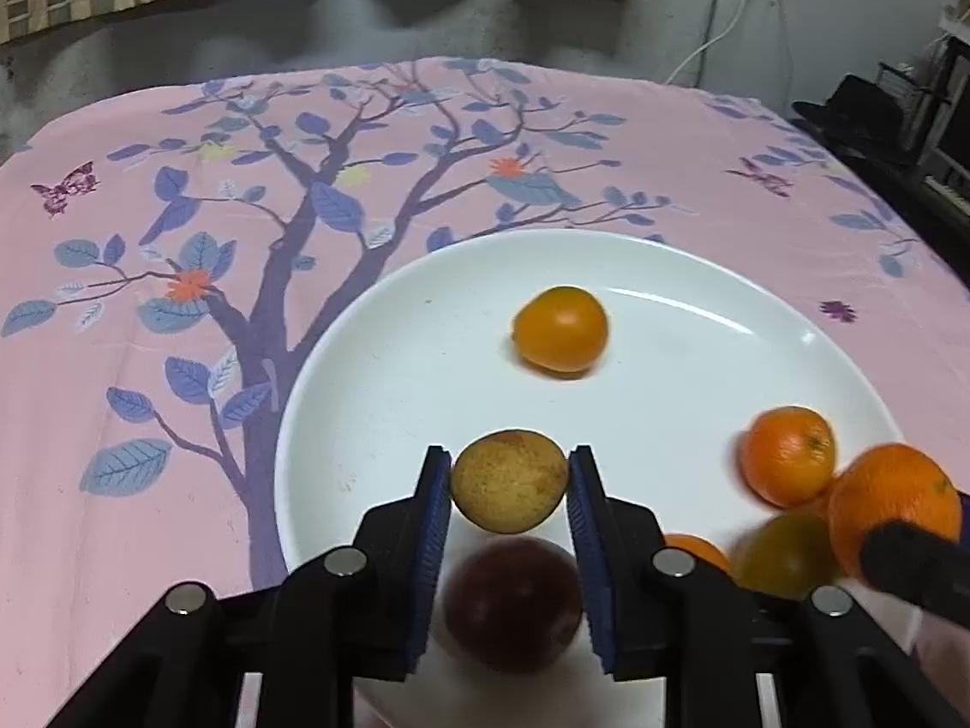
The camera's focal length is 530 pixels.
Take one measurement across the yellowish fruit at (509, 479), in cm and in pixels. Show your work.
Real span ≈ 2.7 cm
Opposite edges: (509, 430), (509, 534)
Span in the image = 534 − 430 = 104 px
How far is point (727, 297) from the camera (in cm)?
26.1
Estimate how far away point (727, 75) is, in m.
1.039
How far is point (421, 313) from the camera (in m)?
0.229
